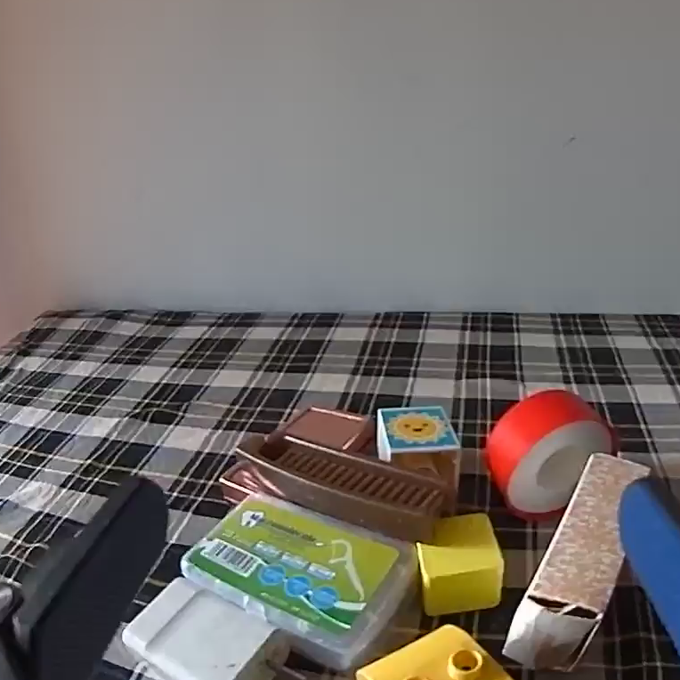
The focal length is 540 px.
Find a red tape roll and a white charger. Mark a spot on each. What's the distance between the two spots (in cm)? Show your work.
Red tape roll: at (546, 453), depth ≈ 20.5 cm
White charger: at (207, 644), depth ≈ 14.9 cm
Offset across the image ≈ 13.3 cm
Depth offset = 20.5 - 14.9 = 5.6 cm
Total distance = sqrt(offset across the image^2 + depth offset^2) = sqrt(13.3^2 + 5.6^2) = 14.4 cm
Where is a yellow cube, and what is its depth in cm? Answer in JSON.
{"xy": [461, 562], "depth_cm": 17.6}
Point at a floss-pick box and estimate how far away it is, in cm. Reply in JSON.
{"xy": [301, 578], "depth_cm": 17.1}
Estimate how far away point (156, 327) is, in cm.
44.3
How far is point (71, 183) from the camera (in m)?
0.44
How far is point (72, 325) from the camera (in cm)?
45.1
